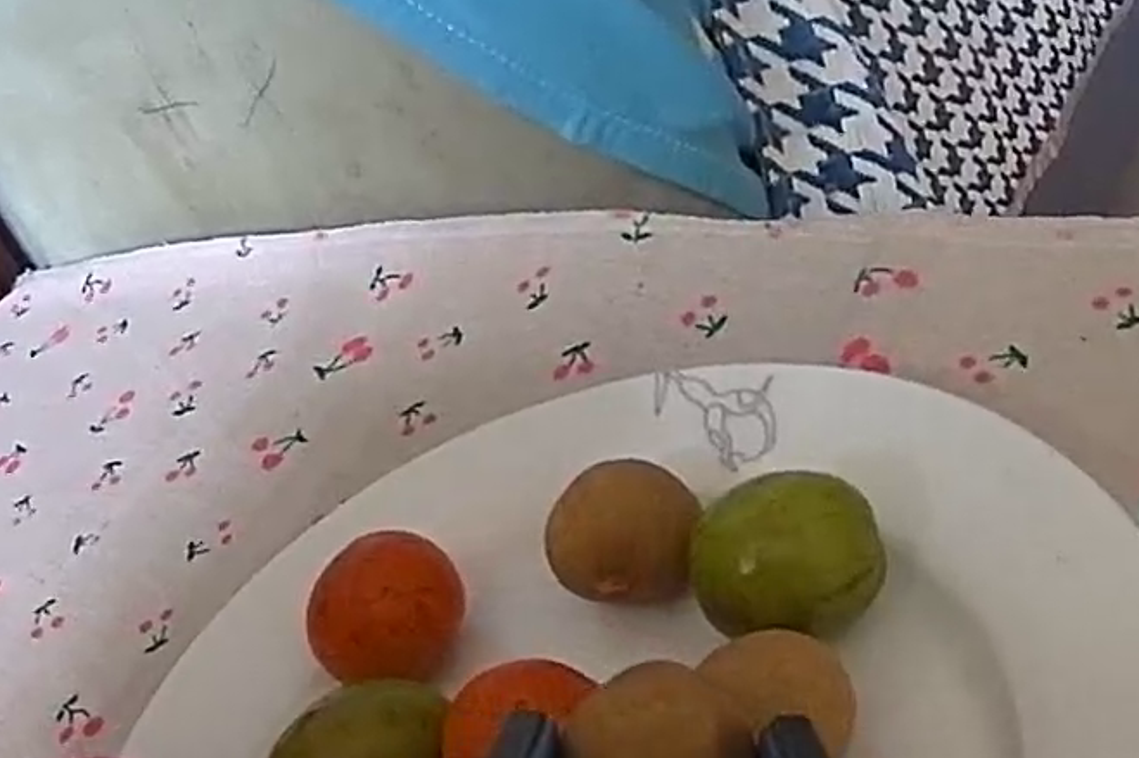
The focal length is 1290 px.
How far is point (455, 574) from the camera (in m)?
0.245
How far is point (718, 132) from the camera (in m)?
0.349
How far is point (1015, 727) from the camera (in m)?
0.191
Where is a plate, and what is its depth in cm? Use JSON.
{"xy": [1027, 665], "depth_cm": 19.7}
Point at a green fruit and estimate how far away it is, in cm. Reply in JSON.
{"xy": [787, 548], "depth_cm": 20.9}
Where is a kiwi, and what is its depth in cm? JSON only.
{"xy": [652, 750], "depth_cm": 13.0}
